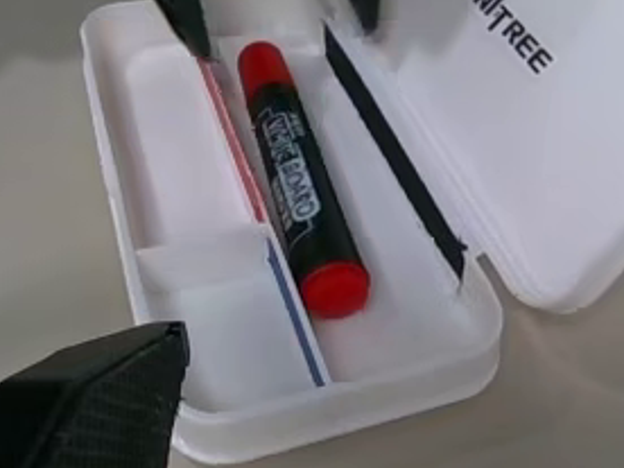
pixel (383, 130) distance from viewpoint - 0.290 m
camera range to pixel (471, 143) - 0.259 m
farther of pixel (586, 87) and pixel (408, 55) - pixel (408, 55)
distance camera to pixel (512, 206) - 0.237 m
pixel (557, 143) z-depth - 0.229 m
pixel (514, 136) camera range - 0.244 m
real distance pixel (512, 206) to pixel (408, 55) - 0.082 m
